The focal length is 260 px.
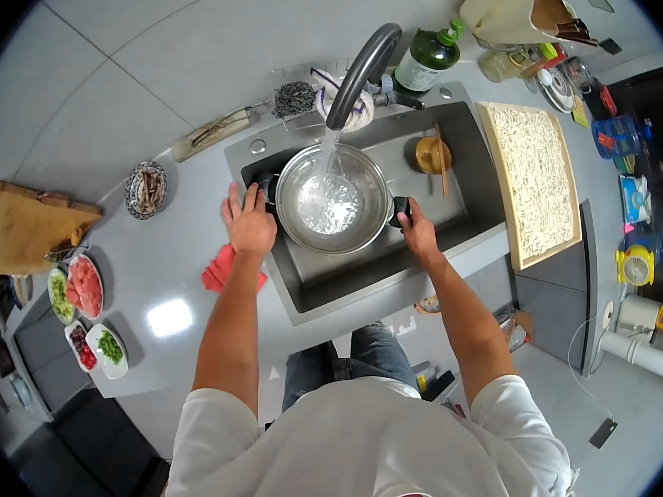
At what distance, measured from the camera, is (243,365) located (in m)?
0.293

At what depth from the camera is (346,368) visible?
61.4cm

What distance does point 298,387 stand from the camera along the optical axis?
0.579 m

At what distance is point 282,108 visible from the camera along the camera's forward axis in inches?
15.17

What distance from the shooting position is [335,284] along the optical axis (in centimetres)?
74.9

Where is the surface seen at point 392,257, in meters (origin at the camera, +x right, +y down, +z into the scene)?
(0.180, 0.028, 0.739)

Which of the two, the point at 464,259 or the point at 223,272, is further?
the point at 464,259

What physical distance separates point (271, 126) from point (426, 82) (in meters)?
0.367

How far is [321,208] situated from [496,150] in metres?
0.533

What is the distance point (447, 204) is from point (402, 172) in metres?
0.179

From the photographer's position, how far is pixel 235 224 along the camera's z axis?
1.675ft

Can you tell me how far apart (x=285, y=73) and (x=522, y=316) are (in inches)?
70.74

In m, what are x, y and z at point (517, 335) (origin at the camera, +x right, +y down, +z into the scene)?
(1.160, 0.546, 1.212)

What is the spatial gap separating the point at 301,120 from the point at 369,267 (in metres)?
0.451

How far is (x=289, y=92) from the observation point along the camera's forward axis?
1.290 ft

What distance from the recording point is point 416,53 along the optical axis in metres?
0.373

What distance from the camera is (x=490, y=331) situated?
33.7cm

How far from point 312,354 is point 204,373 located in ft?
1.487

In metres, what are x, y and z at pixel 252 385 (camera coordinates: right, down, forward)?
(-0.105, 0.180, 0.289)
